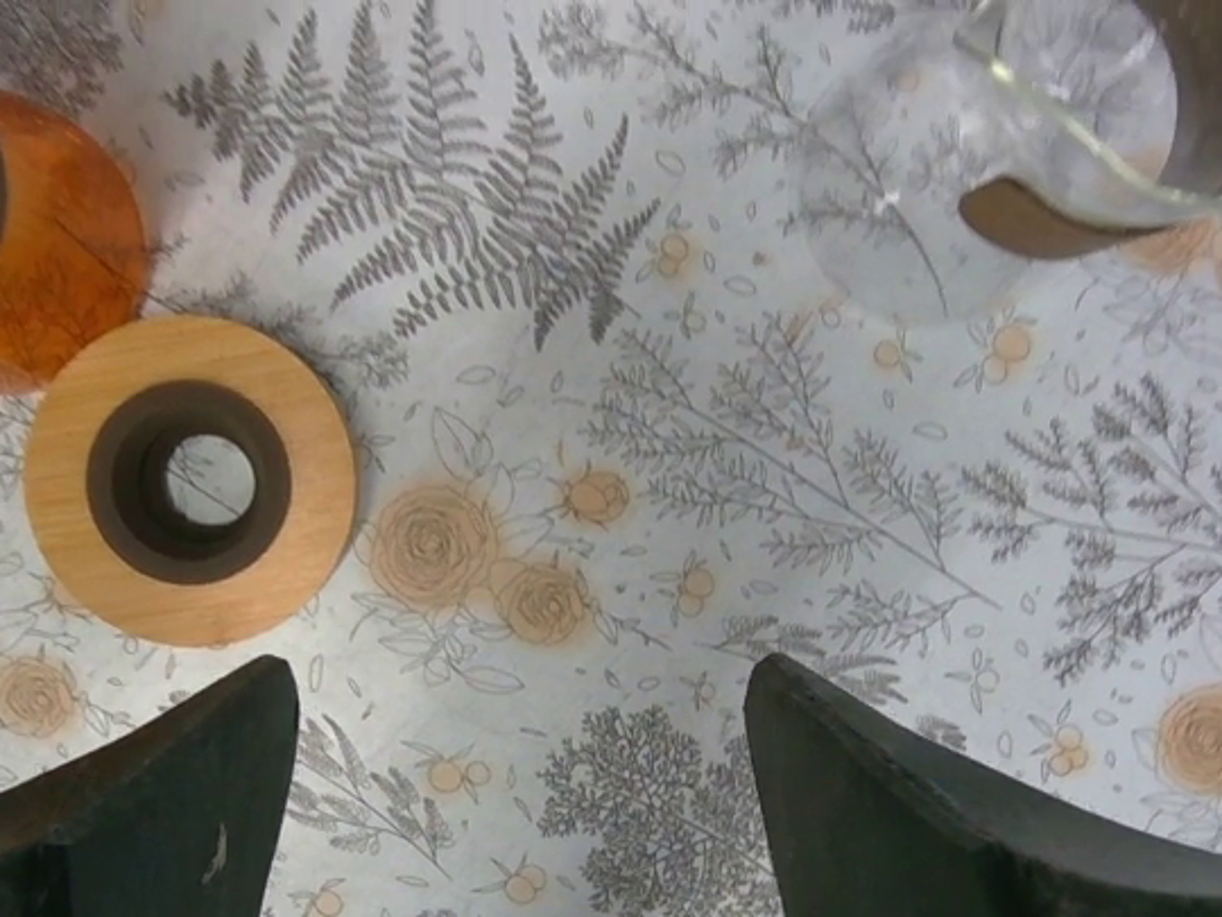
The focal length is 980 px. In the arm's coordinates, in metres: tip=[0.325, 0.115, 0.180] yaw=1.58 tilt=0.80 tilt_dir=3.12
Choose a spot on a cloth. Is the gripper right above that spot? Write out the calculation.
Cloth: at (519, 678)
Where the gripper would land: (508, 568)
Offset right in the image ≈ 0.003 m
Offset up in the image ≈ -0.037 m
Image right, in the arm's axes = (cos(yaw), sin(yaw)) = (cos(1.58), sin(1.58)) = (-0.009, 1.000)
Image up, in the arm's axes = (-sin(yaw), cos(yaw)) = (-1.000, -0.009)
Move = offset right · image right + offset up · image up = 0.003 · (-0.009, 1.000) + (-0.037) · (-1.000, -0.009) = (0.037, 0.003) m
Target = tip + move = (0.325, 0.115) + (0.037, 0.003) = (0.362, 0.118) m
Length of the move = √(0.037² + 0.003²) = 0.037 m
Lined up (within 0.02 m)? 0.037 ≥ 0.02, so no
